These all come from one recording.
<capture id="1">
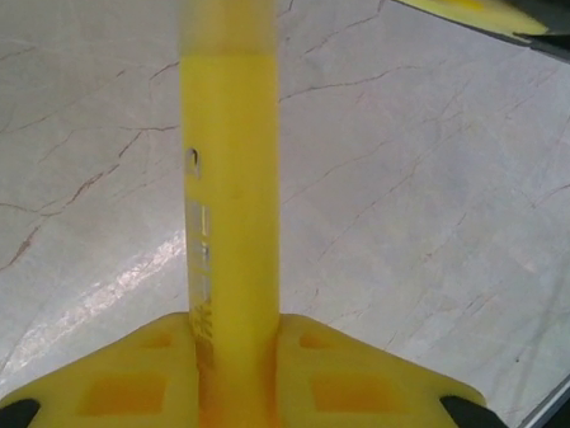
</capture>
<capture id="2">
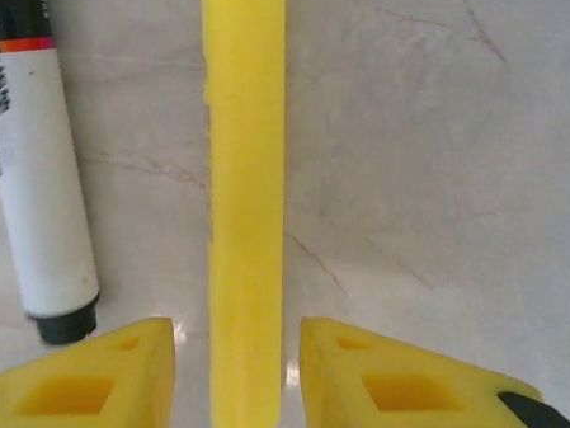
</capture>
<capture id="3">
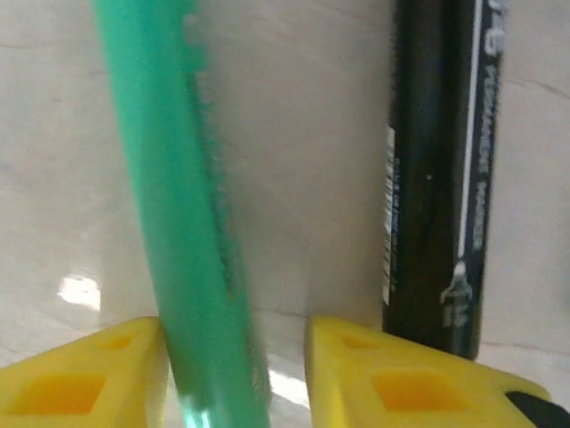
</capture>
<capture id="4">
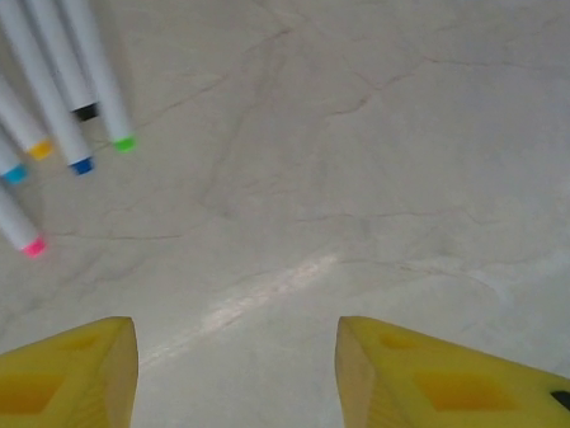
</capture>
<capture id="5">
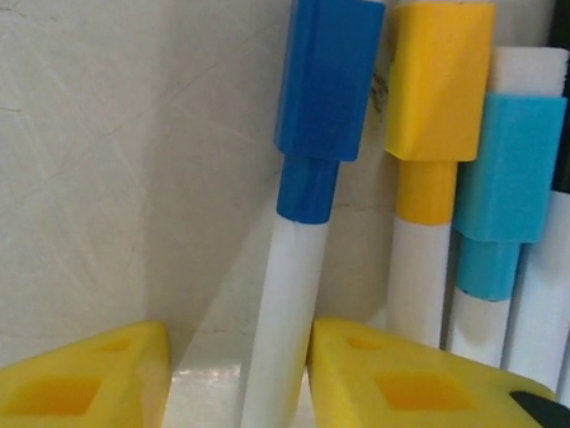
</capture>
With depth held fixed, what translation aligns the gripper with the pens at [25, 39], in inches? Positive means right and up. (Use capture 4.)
(-3.1, +1.2)
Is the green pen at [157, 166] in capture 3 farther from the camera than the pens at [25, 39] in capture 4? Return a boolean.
false
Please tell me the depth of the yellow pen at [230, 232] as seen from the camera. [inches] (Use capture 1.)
3.0
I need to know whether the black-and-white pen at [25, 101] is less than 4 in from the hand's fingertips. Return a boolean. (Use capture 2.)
true
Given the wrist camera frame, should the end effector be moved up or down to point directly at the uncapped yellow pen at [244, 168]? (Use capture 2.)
up
